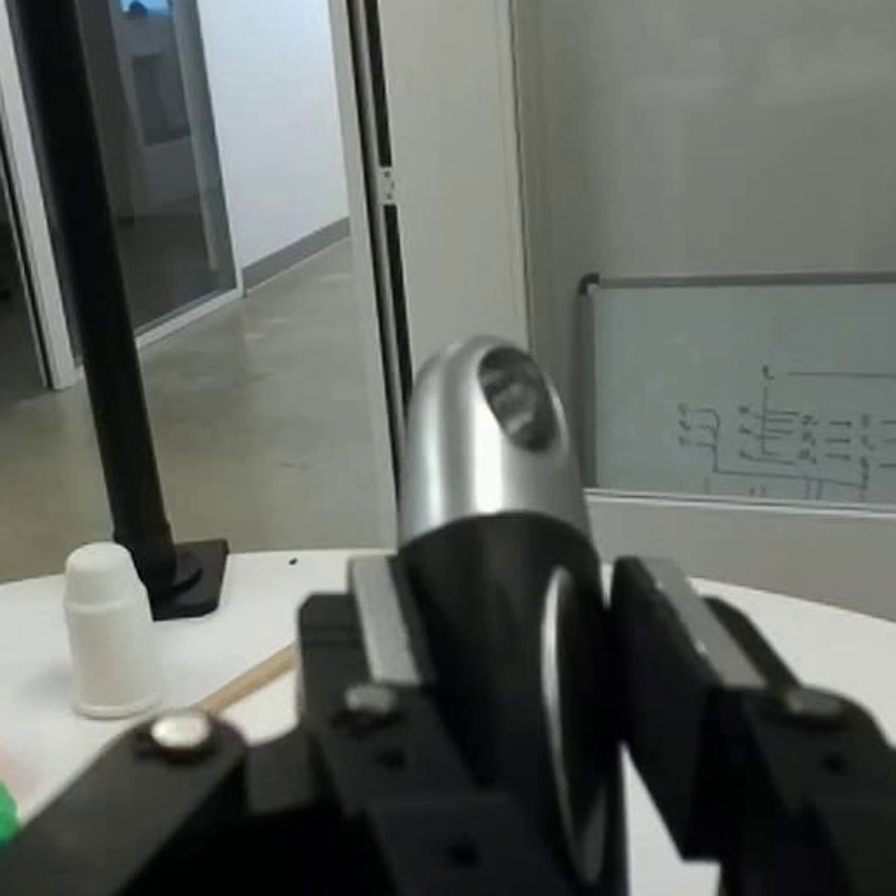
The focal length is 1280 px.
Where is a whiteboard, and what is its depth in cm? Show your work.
Pixel: (787, 387)
Edge pixels: (806, 501), (816, 279)
Size in the image = √((816 - 806)² + (501 - 279)²) = 222 px
Physical size ≈ 31.4 cm
Depth = focal length · physical size / size in the image = 1280 · 31.4 / 222 = 181.0 cm
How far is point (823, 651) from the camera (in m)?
0.545
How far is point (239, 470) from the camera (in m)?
3.041
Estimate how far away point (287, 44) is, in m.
4.368
